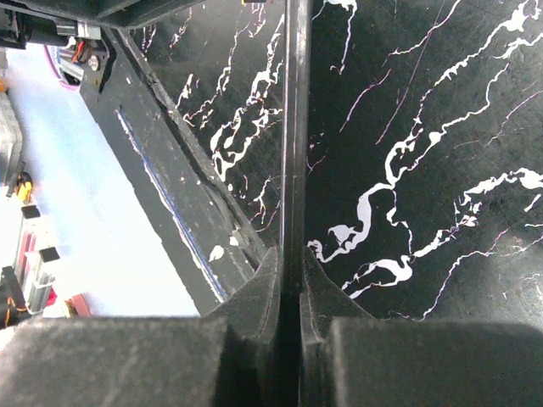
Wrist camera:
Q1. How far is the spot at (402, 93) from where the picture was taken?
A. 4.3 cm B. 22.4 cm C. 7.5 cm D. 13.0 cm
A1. B

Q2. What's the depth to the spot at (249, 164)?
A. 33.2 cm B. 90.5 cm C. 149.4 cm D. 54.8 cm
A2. A

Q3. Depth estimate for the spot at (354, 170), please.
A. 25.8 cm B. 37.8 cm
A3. A

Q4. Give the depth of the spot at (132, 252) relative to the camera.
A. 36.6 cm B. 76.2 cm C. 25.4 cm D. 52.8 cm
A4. D

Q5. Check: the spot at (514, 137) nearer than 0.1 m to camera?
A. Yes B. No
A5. B

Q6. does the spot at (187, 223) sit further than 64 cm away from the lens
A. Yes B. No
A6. B

